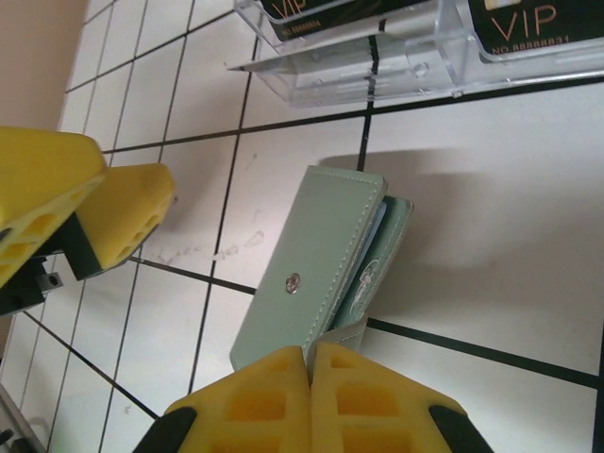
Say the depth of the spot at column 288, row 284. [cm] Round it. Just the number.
15

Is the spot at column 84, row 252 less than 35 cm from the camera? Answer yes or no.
Yes

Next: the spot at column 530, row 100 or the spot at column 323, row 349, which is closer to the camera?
spot at column 323, row 349

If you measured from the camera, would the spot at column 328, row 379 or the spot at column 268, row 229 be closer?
spot at column 328, row 379

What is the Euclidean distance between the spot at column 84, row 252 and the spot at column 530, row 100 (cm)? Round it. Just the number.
22

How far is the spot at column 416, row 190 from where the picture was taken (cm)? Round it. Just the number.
16

